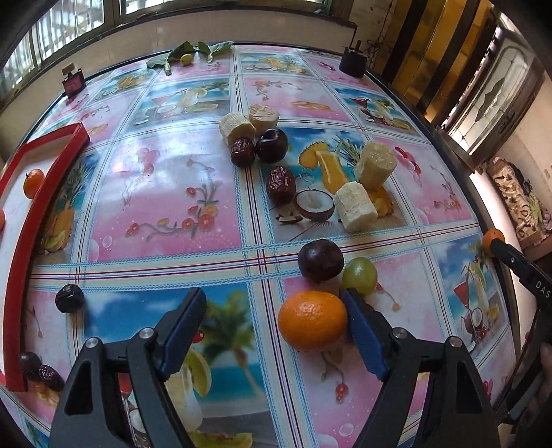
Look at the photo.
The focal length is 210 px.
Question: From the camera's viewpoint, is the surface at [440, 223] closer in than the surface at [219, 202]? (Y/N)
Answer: N.

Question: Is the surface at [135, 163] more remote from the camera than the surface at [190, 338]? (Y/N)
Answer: Y.

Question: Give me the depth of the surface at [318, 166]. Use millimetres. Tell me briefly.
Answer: The range from the camera to the surface at [318, 166] is 173 millimetres.

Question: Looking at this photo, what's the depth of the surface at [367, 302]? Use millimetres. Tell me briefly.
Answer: The range from the camera to the surface at [367, 302] is 125 millimetres.

